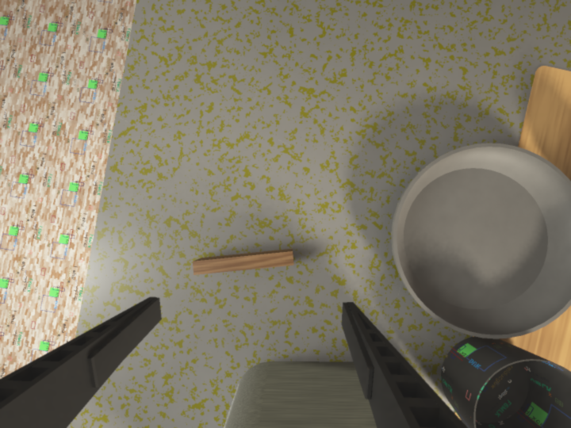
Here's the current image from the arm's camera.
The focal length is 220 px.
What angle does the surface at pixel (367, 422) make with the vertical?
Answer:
approx. 0°
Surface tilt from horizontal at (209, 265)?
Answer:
approx. 0°
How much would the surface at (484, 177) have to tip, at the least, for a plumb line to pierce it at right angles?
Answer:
approx. 0°
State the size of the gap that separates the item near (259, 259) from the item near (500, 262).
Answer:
approx. 9.3 centimetres
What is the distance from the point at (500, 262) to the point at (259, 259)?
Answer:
approx. 23.6 centimetres
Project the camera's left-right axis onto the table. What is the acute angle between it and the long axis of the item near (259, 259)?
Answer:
approx. 6°
